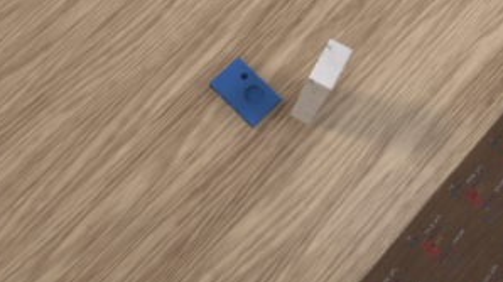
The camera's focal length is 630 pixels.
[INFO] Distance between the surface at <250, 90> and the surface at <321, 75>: 5in
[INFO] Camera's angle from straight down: 14°
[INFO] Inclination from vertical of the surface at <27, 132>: 90°
